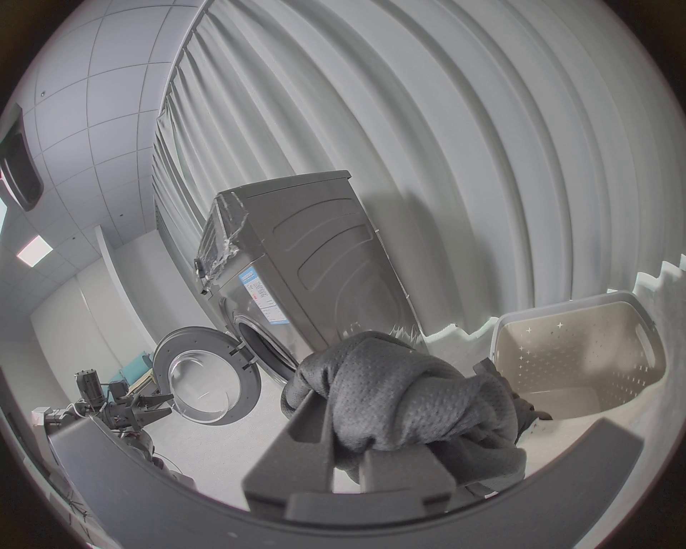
The scene depth at point x=485, y=143 is 38.7cm.
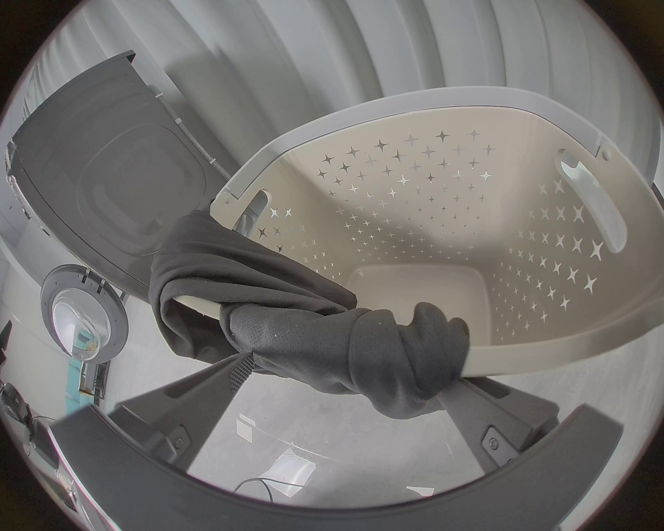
The scene depth at point x=461, y=287 is 34.5cm.
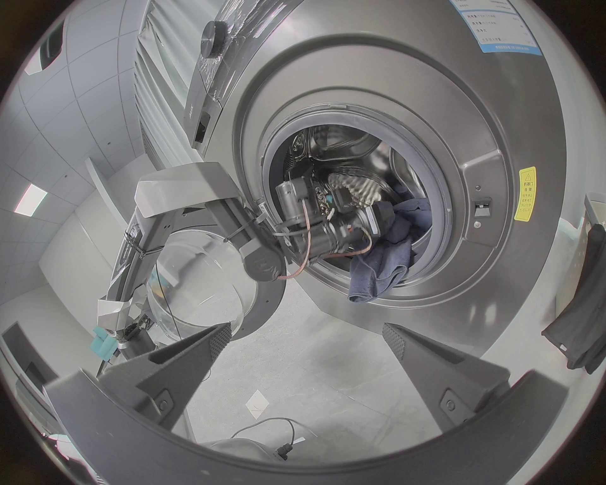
The scene depth at point x=279, y=176 is 31.5cm.
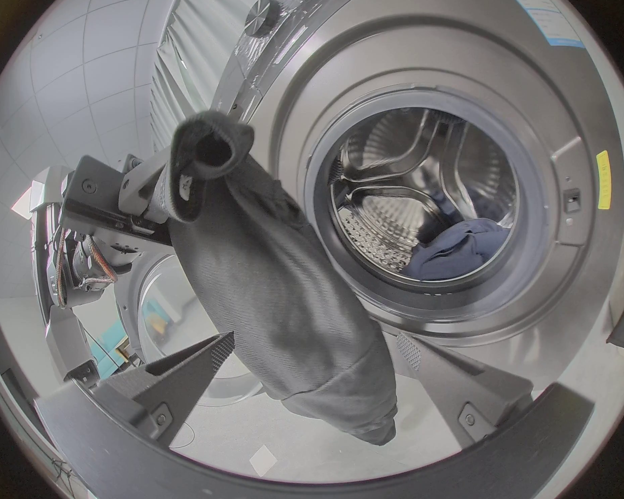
The scene depth at point x=402, y=325 is 29.7cm.
